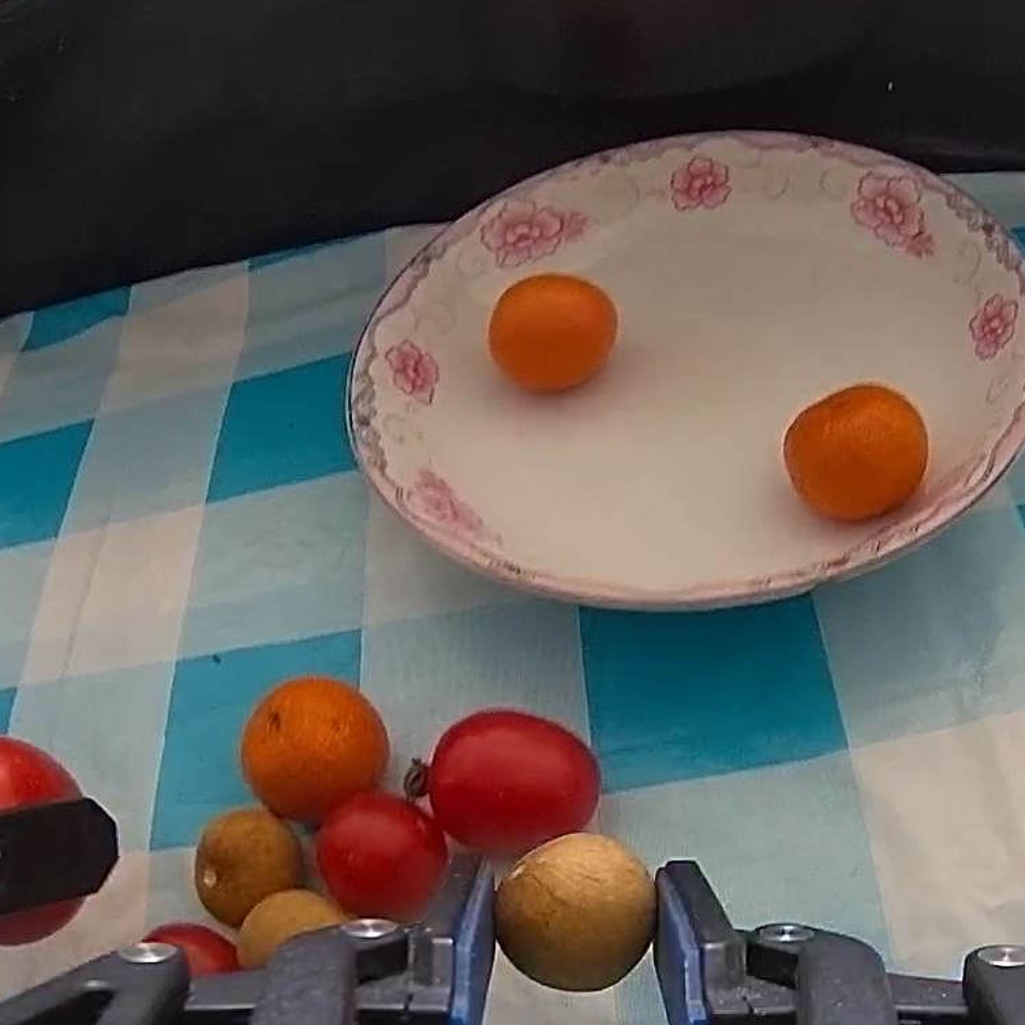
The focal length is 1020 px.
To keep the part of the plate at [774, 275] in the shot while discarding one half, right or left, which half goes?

left

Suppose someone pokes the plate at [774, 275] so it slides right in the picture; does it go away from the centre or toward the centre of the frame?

away from the centre

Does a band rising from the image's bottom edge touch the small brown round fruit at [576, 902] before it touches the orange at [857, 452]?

yes

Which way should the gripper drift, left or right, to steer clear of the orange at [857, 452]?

left

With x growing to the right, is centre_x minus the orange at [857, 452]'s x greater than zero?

no

